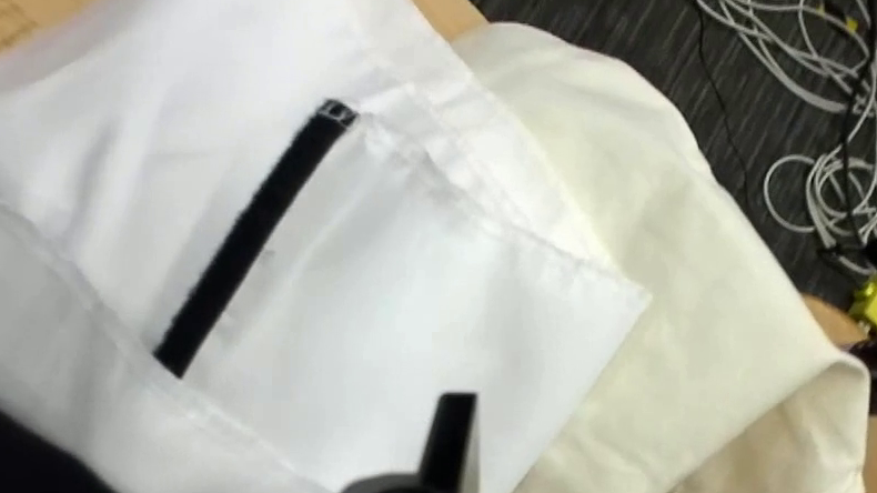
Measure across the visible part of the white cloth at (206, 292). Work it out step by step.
True size ≈ 21.3 cm
Endpoints: (28, 424), (483, 89)
Size in pixels = √((483 - 28)² + (424 - 89)²) = 565 px
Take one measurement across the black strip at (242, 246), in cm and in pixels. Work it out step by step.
True size ≈ 9.3 cm
Endpoints: (163, 365), (340, 103)
Size in pixels = √((340 - 163)² + (365 - 103)²) = 316 px
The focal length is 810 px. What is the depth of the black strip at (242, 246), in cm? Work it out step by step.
Distance = focal length × true size / size in pixels = 810 × 9.3 / 316 = 23.8 cm
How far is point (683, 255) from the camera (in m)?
0.326
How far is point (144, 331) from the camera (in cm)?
25.6
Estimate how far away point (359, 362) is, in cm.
25.5
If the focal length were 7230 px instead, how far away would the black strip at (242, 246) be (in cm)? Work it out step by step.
Distance = focal length × true size / size in pixels = 7230 × 9.3 / 316 = 212.8 cm
